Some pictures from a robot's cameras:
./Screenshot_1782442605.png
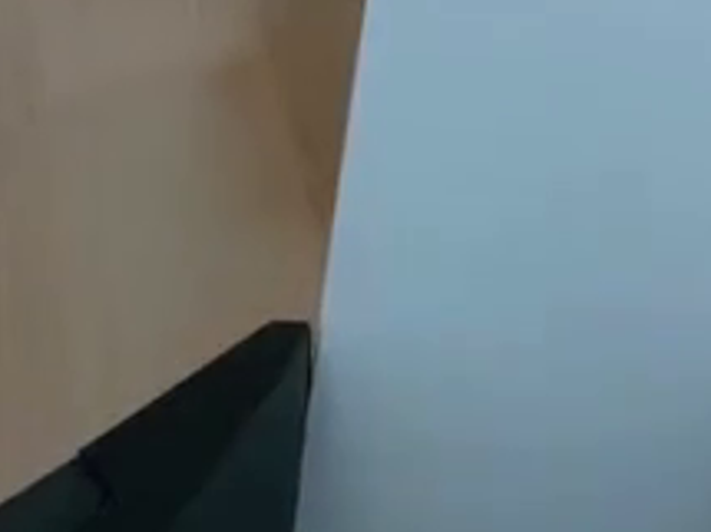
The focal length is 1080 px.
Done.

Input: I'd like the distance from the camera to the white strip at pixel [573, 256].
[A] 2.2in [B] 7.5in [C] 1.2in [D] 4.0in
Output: D
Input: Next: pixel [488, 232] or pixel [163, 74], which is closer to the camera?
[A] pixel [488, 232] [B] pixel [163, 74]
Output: A
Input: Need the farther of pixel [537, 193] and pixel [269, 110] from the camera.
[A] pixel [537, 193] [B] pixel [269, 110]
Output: B
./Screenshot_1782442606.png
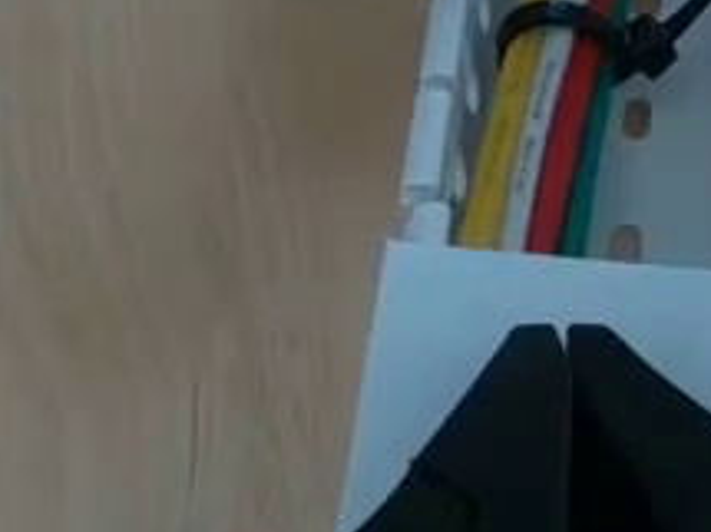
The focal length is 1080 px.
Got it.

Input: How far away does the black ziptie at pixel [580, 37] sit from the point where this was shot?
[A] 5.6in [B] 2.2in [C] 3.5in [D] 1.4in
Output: A
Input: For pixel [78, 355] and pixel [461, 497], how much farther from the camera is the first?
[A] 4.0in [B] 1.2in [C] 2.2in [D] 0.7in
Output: A
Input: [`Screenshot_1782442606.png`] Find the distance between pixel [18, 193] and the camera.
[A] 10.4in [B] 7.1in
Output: B
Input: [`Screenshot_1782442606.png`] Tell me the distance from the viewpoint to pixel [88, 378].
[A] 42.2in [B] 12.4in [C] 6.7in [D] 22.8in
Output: C
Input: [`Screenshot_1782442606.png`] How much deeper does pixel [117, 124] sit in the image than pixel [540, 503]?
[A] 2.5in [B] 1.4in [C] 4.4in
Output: C
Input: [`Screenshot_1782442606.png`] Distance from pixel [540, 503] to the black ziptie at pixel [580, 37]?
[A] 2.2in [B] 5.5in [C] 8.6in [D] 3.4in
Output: D
